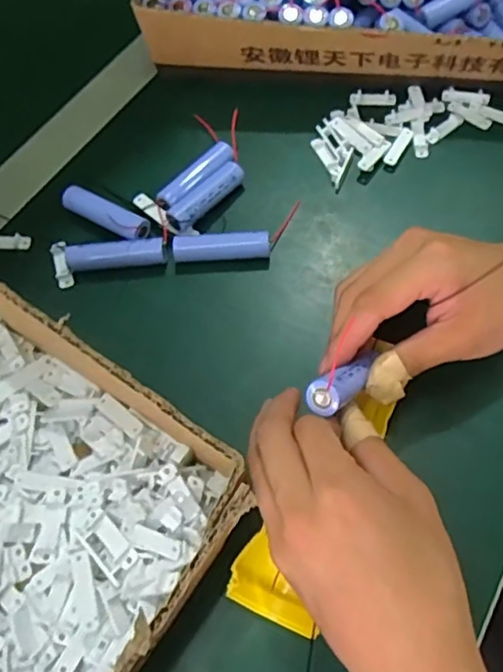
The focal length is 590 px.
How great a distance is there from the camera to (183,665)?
1.046ft

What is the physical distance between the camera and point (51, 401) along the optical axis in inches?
14.15

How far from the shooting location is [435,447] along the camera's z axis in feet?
1.13

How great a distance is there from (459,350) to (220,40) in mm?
289

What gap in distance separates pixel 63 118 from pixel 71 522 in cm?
33.7

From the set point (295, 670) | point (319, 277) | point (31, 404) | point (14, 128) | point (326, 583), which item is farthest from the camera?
point (14, 128)

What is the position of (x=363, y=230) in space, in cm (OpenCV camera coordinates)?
(8.2, -7.7, 41.8)

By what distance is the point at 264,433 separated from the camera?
290mm

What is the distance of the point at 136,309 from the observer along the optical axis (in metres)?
0.42

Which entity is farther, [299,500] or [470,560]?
[470,560]

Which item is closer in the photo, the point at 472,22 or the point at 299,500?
the point at 299,500

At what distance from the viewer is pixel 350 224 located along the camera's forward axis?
0.42 meters

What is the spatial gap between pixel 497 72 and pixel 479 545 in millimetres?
335

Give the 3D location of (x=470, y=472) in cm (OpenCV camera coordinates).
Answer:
(12.8, 7.9, 33.8)

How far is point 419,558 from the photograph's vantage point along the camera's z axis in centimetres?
25.2

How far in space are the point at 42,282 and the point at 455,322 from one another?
27.6 centimetres

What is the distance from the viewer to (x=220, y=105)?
0.46m

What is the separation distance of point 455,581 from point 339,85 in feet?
1.20

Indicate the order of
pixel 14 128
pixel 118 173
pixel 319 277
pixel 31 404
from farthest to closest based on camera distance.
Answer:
pixel 14 128 → pixel 118 173 → pixel 319 277 → pixel 31 404

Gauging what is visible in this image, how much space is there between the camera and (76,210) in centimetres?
42.5

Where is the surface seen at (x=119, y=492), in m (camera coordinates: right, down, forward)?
(-0.066, 0.079, 0.317)

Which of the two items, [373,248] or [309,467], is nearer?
[309,467]

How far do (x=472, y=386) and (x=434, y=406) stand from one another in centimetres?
2.6
